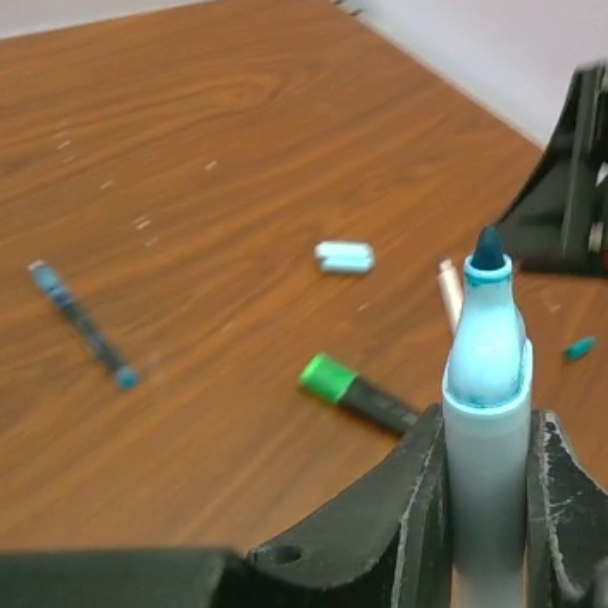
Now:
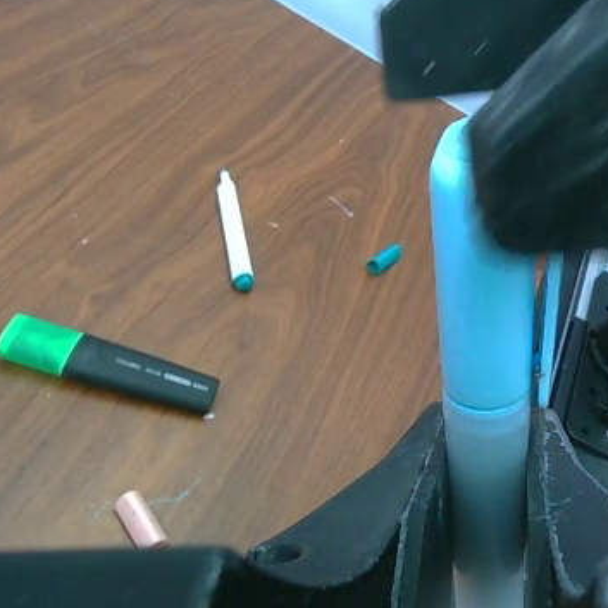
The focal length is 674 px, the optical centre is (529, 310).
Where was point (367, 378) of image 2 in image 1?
hidden
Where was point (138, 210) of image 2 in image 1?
[400, 288]
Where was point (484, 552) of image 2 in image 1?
moved
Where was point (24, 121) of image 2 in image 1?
[336, 215]
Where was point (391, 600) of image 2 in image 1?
on the gripper
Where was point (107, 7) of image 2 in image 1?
[398, 133]
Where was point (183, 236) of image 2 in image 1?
[429, 311]
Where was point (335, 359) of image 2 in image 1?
hidden
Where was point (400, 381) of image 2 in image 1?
[578, 453]
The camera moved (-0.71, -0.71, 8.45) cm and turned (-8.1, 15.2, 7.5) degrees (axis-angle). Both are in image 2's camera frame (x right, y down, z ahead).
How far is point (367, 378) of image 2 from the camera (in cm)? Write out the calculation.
In image 1: hidden, so can't triangulate
Depth ~ 44.5 cm
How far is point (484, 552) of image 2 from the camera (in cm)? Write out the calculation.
In image 1: it moved, so can't triangulate
Depth ~ 12.4 cm
